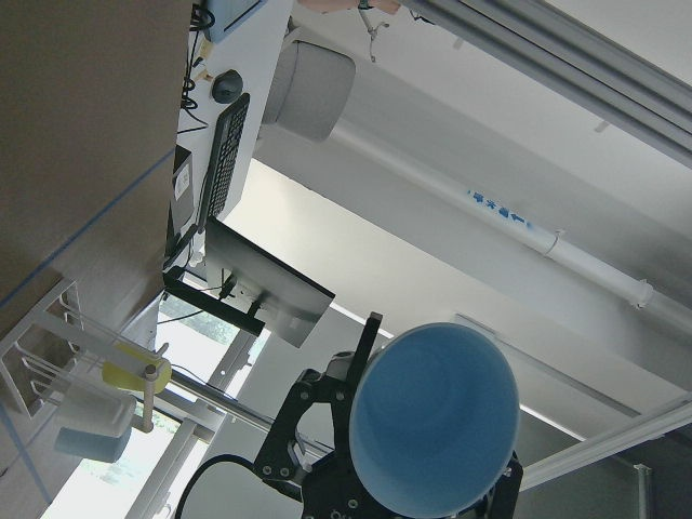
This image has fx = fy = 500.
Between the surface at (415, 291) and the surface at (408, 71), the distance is 1.145 m.
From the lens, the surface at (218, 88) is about 1.081 m away.
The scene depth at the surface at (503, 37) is 0.497 m.
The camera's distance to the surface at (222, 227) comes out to 1.052 m.
